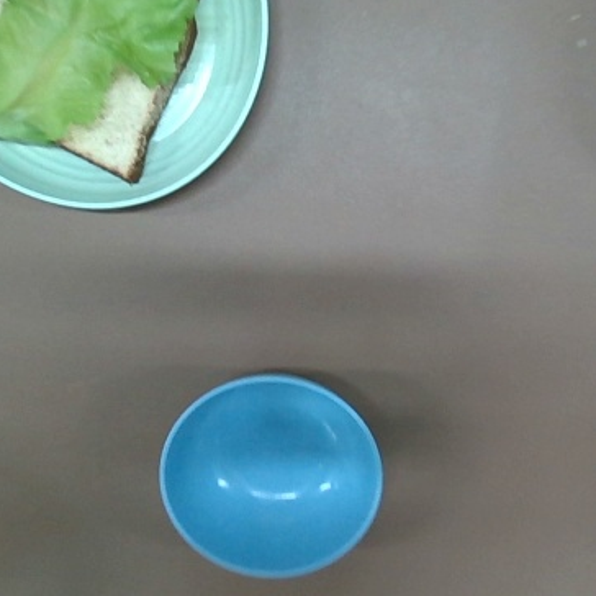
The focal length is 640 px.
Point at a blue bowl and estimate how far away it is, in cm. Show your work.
Location: (270, 464)
Edges: (161, 476), (382, 476)
Size in the image = 382 - 161 = 221 px
Real size ≈ 13.5 cm
Depth = focal length * real size / size in the image = 640 * 13.5 / 221 = 39.1 cm
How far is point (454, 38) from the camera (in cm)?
36.3
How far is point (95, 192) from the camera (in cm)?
36.3
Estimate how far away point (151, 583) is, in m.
0.466
